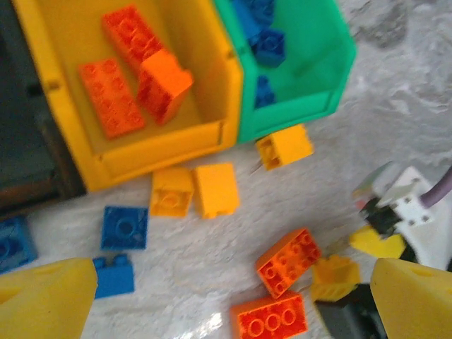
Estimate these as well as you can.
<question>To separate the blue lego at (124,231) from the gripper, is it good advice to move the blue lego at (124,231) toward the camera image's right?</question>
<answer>no</answer>
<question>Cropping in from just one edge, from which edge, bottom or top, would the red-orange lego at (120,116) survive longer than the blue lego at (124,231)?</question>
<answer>bottom</answer>
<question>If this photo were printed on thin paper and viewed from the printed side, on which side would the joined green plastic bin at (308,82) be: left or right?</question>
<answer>right</answer>
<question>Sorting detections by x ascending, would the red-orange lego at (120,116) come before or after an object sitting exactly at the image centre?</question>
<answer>before</answer>
